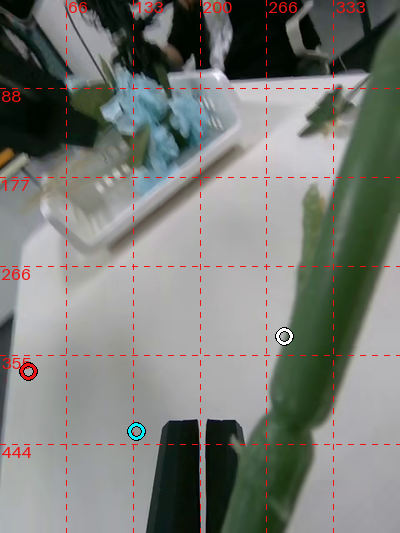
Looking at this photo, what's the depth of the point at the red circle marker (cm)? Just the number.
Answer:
45.8
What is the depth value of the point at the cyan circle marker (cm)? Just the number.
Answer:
29.3
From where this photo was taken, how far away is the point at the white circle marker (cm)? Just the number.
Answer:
28.1
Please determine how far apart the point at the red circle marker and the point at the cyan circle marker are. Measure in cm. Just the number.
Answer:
24.7
